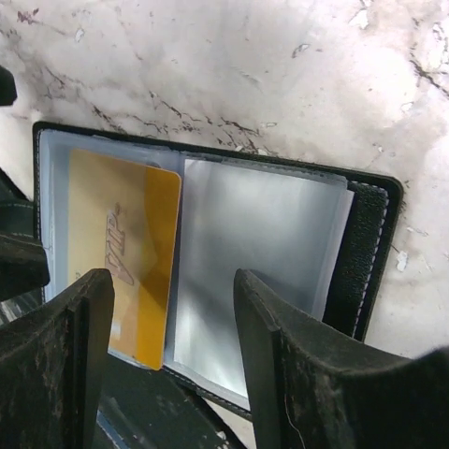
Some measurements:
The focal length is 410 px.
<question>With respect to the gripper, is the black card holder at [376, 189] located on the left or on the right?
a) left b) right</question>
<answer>b) right</answer>
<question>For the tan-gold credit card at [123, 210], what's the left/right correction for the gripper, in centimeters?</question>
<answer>2.0 cm left.</answer>
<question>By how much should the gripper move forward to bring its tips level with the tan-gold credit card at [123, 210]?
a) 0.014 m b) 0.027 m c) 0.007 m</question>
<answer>b) 0.027 m</answer>
